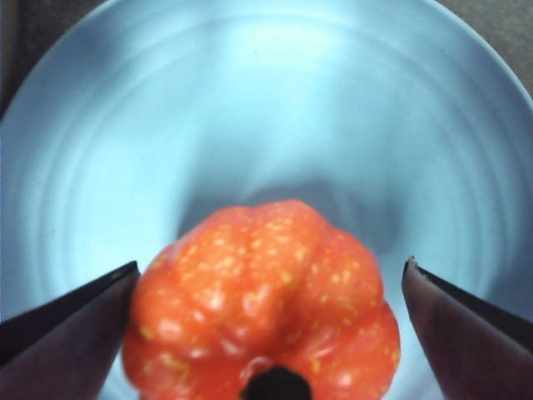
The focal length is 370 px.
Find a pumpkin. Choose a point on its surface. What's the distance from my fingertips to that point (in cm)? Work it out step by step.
Where the fingertips would meet: pixel (272, 271), depth ~ 13.4 cm
Pumpkin: pixel (262, 309), depth ~ 9.2 cm
Ahead = object depth - fingertip depth = 9.2 - 13.4 = -4.2 cm
Right of the fingertips ~ -0.2 cm
Down from the fingertips ~ 0.1 cm
Straight-line distance = sqrt(ahead**2 + right**2 + down**2) = sqrt((-4.2)**2 + (-0.2)**2 + 0.1**2) = 4.2 cm
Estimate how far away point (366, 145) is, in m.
0.145
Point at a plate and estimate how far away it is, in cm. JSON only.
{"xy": [251, 109], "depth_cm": 14.8}
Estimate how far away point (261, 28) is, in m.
0.137
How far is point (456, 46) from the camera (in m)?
0.123
